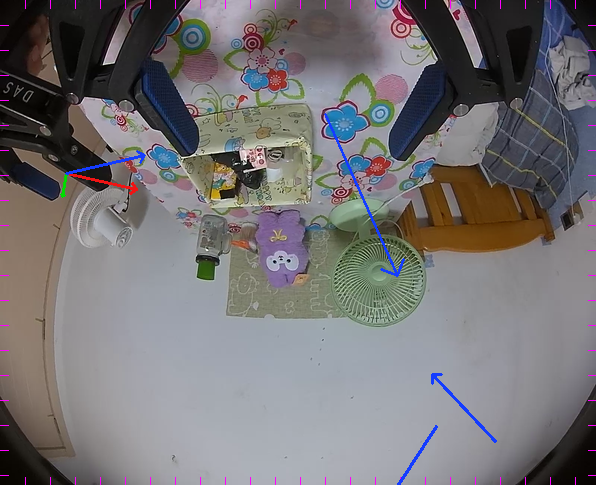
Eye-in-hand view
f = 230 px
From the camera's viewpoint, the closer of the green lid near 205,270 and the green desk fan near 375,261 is the green desk fan.
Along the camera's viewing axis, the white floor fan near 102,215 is 24.9 inches out.
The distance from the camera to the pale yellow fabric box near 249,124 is 11.8 inches.
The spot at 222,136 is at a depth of 11.6 inches.
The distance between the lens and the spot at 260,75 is 11.0 inches.
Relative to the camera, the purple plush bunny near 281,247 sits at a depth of 24.4 inches.
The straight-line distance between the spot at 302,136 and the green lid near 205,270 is 18.6 inches.
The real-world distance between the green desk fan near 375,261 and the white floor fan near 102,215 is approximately 36.2 inches.
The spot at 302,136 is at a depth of 10.9 inches.
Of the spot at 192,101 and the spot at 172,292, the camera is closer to the spot at 192,101.
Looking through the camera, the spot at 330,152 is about 16.9 inches away.
